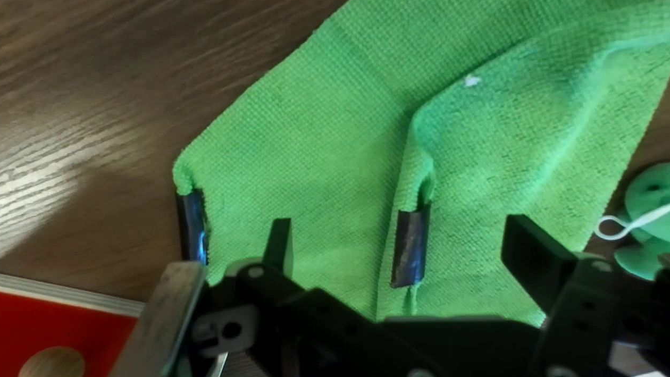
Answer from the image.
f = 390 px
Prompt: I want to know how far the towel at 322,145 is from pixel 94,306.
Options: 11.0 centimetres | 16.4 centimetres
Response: 16.4 centimetres

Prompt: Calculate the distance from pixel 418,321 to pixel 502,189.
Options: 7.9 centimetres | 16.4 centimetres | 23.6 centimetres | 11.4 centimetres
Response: 11.4 centimetres

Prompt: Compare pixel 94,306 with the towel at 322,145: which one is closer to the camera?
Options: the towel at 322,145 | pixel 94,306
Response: the towel at 322,145

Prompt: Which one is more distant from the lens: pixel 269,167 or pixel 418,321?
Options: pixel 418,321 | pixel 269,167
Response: pixel 269,167

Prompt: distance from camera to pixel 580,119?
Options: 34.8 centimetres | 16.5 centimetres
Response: 16.5 centimetres

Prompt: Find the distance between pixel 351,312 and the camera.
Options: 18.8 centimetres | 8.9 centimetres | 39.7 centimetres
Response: 8.9 centimetres

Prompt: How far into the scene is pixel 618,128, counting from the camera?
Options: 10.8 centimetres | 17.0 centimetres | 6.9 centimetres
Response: 17.0 centimetres

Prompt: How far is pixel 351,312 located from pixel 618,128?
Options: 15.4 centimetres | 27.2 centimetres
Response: 15.4 centimetres

